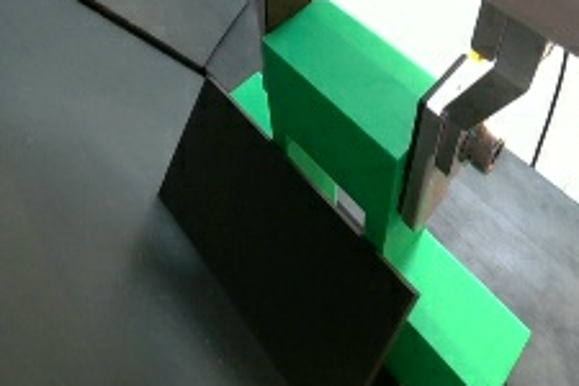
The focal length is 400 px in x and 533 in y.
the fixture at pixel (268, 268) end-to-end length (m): 0.117
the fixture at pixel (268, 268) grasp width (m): 0.051
